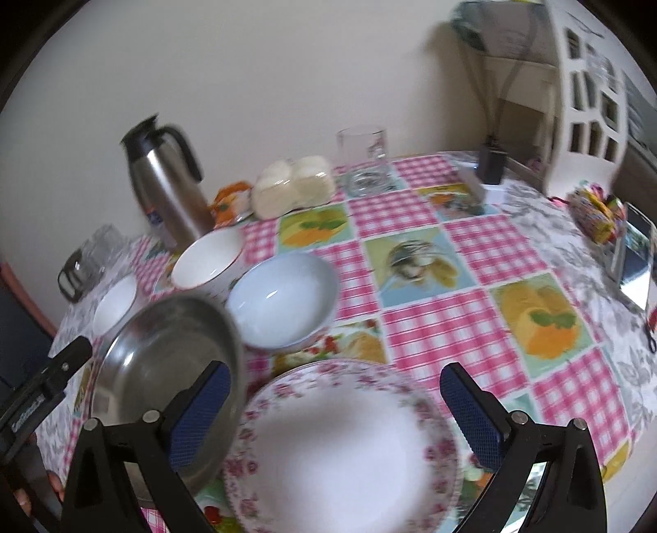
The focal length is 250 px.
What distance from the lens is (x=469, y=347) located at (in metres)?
0.212

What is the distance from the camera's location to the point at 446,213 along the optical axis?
347mm

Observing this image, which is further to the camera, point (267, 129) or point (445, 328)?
point (267, 129)

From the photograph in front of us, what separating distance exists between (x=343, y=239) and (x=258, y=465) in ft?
0.964

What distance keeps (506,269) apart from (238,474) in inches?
14.03

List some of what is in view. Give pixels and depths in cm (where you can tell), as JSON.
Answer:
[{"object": "white chair", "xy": [588, 101]}, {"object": "glass mug", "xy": [363, 158]}, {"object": "pale blue bowl", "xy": [283, 301], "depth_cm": 27.0}, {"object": "flowered white plate", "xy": [341, 446], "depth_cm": 17.4}, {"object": "steel plate", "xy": [164, 368], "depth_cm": 22.9}, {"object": "red-rimmed bowl", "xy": [205, 258], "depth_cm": 32.9}]

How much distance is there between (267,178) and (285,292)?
0.231m

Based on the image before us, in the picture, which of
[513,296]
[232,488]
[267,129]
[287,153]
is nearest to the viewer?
[232,488]

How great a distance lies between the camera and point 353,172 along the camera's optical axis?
41.1 centimetres

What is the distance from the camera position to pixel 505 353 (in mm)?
197

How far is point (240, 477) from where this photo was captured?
154 millimetres

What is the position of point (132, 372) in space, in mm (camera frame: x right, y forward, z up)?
(-246, 225, -103)

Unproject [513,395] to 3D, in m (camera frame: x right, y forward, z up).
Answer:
(0.162, 0.169, -0.096)

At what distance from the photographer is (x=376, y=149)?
1.169 feet

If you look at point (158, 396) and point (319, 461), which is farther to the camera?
point (158, 396)

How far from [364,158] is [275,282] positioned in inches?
10.28

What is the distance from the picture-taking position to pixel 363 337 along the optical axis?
24.6 centimetres

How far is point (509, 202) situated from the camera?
348mm
